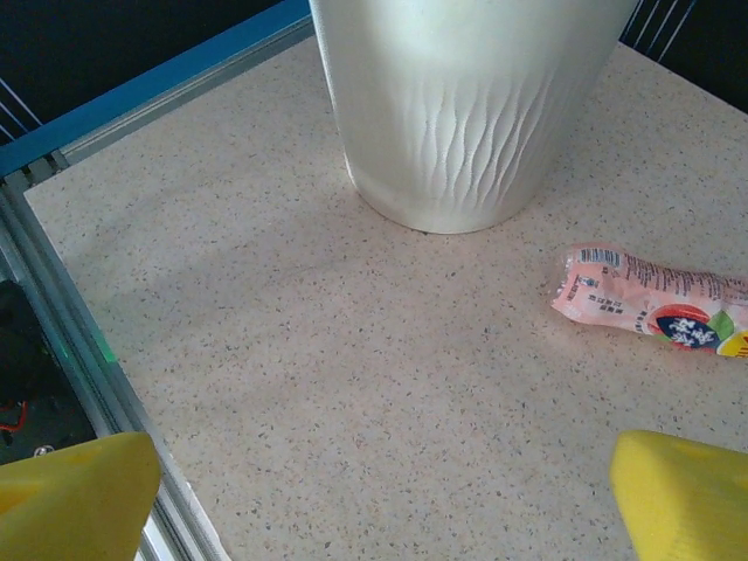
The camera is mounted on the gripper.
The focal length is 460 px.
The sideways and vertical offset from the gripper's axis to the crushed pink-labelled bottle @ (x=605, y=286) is 18.3cm right and 9.1cm down.
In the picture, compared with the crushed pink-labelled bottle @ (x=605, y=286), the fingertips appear lower.
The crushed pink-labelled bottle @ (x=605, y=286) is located 33.1cm from the end effector's fingertips.
